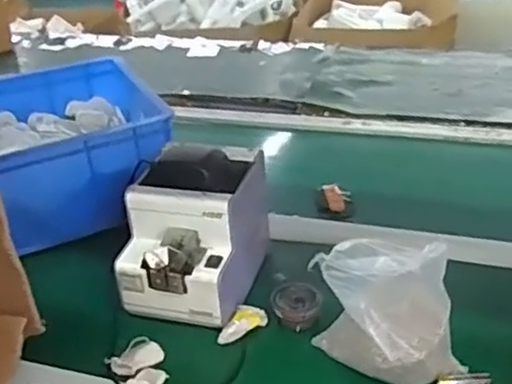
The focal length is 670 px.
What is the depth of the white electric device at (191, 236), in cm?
77.6
